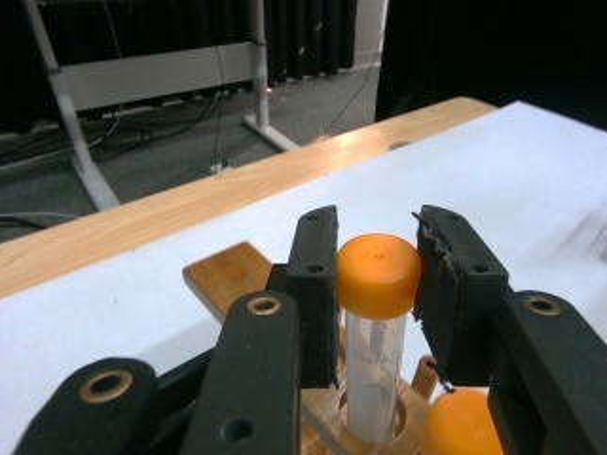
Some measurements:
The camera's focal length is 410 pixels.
Compare the depth of the point at (35, 160) and the point at (461, 383); which is closer to the camera? Answer: The point at (461, 383) is in front.
Looking at this photo, what's the depth of the orange-capped tube located at (374, 353) (centimetres)? Answer: 9.5 cm, roughly.
Which one is farther, camera-wise: the point at (374, 23) or the point at (376, 141)? Answer: The point at (374, 23), I'd say.
Verify: the point at (452, 429) has smaller depth from the camera than the point at (406, 342). (Y/N) Answer: Y
From the camera's point of view, is the point at (118, 385) more than 20 cm away? (Y/N) Answer: N
